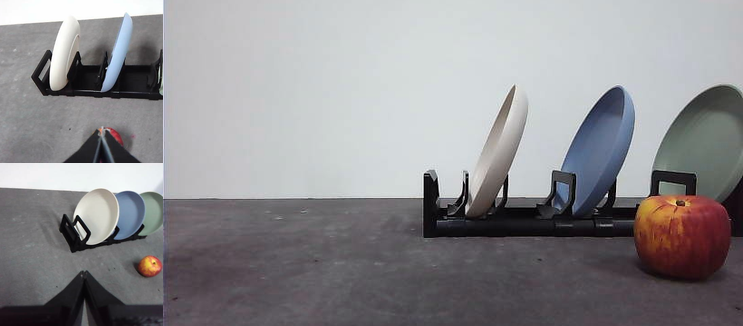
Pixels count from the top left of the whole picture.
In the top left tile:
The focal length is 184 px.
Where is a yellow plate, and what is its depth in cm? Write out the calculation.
Pixel: (64, 52)
Edges: (54, 90), (74, 18)
Span in pixels = √((74 - 54)² + (90 - 18)²) = 75 px
Physical span ≈ 18.2 cm
Depth = focal length · physical span / span in pixels = 184 · 18.2 / 75 = 44.7 cm
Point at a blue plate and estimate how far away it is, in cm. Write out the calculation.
Pixel: (116, 51)
Edges: (108, 90), (130, 16)
Span in pixels = √((130 - 108)² + (90 - 16)²) = 77 px
Physical span ≈ 17.0 cm
Depth = focal length · physical span / span in pixels = 184 · 17.0 / 77 = 40.6 cm
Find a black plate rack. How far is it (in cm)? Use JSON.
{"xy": [87, 82], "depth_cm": 55.5}
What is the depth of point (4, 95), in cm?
58.8
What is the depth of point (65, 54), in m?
0.41
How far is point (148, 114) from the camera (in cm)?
45.8
